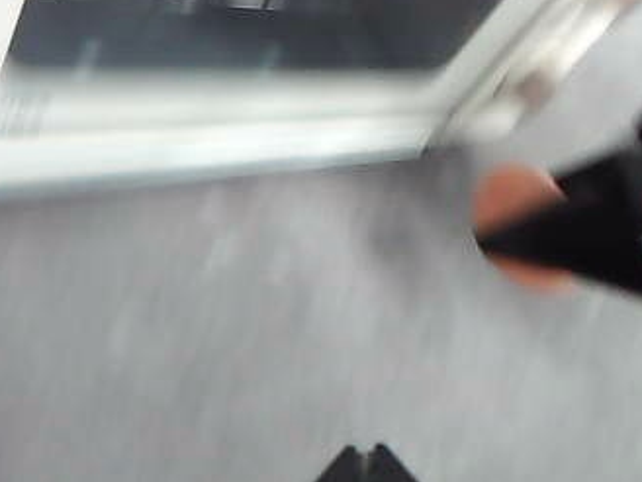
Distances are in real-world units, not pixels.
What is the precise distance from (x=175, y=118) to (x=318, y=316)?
0.377 feet

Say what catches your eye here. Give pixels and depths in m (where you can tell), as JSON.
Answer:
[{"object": "oven", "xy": [177, 126], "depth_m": 0.391}, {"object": "egg", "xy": [517, 204]}]

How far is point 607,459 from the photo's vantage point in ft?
1.520

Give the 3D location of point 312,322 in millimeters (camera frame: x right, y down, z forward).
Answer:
(-4, 39, 421)

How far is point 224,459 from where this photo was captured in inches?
14.13

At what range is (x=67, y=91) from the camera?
1.104ft

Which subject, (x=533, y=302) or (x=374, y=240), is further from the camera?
(x=533, y=302)

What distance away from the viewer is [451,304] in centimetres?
47.4

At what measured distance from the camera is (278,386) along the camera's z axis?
15.42 inches

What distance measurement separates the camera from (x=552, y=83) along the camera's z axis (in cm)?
48.1

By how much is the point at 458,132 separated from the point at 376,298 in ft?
0.422

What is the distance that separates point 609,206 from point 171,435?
0.716ft

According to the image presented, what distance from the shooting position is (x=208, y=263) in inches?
16.21

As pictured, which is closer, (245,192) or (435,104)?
(245,192)

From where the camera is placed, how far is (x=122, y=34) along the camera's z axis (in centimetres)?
32.3

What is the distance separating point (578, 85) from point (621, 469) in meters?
0.332

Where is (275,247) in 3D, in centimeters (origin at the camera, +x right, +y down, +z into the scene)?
(-2.2, 0.3, 43.7)

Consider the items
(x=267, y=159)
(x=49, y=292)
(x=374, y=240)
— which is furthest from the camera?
(x=374, y=240)
